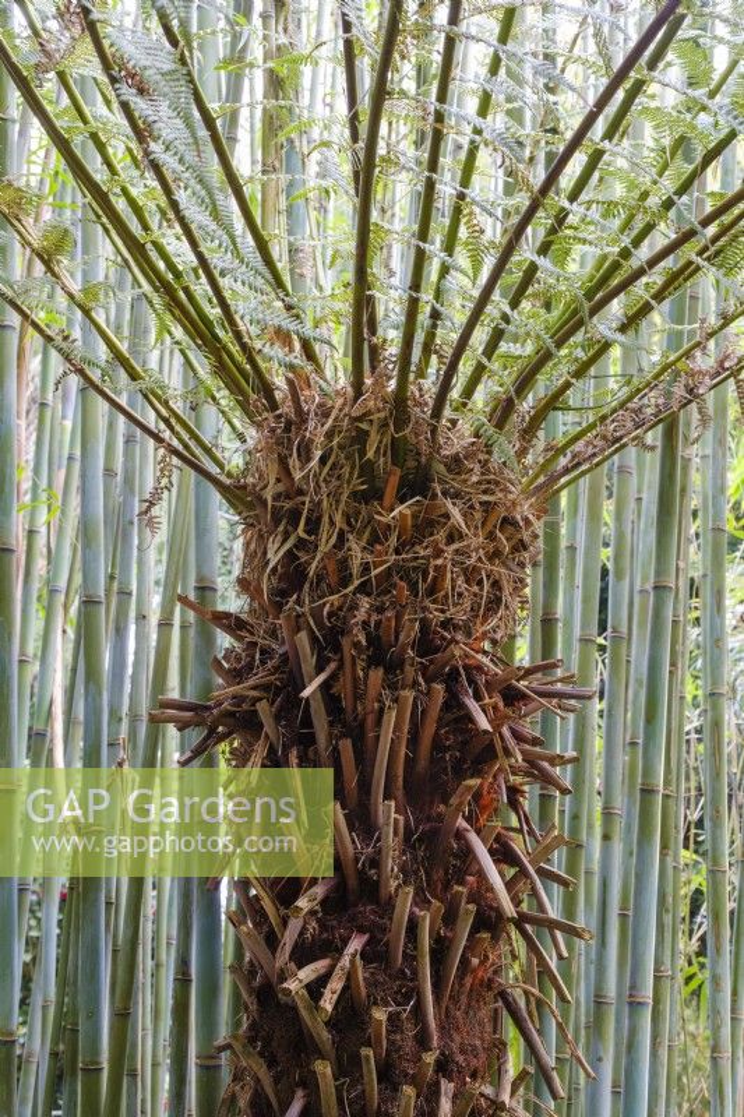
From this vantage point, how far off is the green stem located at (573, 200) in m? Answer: Depth: 2.14 meters.
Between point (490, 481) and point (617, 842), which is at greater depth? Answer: Looks like point (617, 842).
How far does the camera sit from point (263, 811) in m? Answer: The depth is 2.06 meters.
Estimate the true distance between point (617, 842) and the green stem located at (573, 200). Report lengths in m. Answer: Close to 0.97 meters.
